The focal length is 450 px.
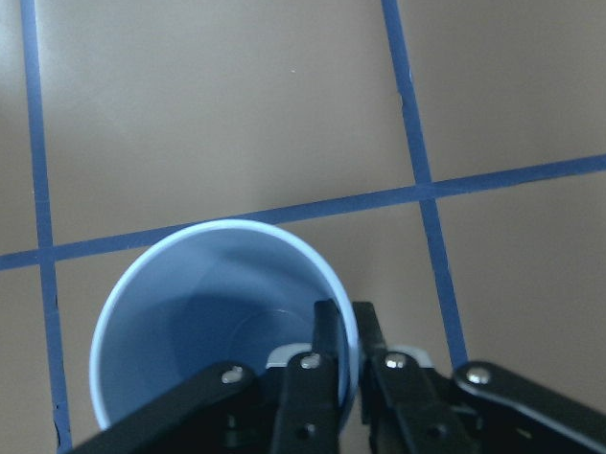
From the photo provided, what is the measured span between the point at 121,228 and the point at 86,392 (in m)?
0.102

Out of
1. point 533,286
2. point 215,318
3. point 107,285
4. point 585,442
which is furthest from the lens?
point 107,285

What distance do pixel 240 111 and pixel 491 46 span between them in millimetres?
161

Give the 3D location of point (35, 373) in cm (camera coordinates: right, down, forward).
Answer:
(-16.6, 9.1, 28.1)

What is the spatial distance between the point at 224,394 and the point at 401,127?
21.2 cm

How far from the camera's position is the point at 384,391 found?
0.104 m

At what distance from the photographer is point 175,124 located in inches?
11.35

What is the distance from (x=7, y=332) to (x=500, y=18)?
366 millimetres

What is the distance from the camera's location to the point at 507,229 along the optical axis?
26.3 cm

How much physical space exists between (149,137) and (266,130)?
0.076 metres

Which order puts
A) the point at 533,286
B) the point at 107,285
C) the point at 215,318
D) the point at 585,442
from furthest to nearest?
the point at 107,285 → the point at 533,286 → the point at 215,318 → the point at 585,442

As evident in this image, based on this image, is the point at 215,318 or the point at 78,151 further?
the point at 78,151

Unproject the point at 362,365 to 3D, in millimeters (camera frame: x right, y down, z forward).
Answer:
(17, 40, 128)

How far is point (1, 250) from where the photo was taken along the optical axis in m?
0.291

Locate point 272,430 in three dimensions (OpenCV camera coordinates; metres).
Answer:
(-0.006, 0.037, 0.083)

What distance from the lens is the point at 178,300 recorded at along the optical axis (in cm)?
19.6

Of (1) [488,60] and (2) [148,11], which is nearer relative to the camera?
(1) [488,60]

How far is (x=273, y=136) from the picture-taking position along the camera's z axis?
28.2 cm

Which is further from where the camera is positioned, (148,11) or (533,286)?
(148,11)

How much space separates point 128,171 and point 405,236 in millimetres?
178

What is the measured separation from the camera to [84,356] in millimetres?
280

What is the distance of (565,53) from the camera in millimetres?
270

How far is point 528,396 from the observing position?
0.099 metres
